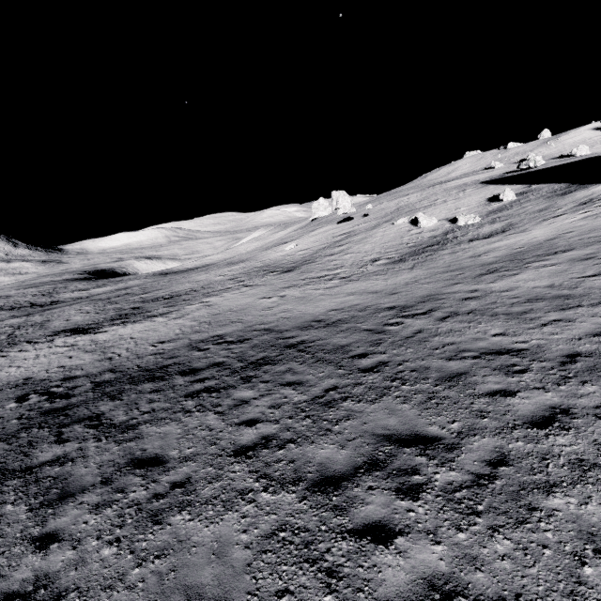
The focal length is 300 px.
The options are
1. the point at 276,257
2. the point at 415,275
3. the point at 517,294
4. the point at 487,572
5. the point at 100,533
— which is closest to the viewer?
the point at 487,572

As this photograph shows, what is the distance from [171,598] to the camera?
3.99m

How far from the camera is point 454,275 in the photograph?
50.1 feet

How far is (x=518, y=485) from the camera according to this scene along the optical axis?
4410 mm

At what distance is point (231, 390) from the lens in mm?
9656

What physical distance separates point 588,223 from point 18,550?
2450 centimetres

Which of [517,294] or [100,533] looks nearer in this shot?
[100,533]

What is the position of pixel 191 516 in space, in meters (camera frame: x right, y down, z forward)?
(-1.89, 3.75, 5.20)

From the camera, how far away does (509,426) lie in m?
5.50

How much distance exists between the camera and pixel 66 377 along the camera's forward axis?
14.9 metres

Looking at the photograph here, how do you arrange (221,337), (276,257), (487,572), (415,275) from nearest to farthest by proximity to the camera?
(487,572) < (221,337) < (415,275) < (276,257)

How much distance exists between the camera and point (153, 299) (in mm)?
36375

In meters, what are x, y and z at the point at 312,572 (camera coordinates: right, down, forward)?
(0.15, 3.55, 3.92)

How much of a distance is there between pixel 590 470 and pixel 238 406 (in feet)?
24.1

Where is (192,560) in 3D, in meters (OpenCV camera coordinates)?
(-1.60, 3.84, 4.45)

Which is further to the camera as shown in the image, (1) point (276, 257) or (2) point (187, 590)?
(1) point (276, 257)

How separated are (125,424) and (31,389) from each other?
9080 mm

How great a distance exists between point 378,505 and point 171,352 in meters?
13.1

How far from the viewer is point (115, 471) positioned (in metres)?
6.88

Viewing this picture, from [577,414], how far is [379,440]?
11.5ft

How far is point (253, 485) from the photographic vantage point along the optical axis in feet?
18.3

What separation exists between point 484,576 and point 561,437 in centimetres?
287

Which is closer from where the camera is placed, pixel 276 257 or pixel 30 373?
pixel 30 373
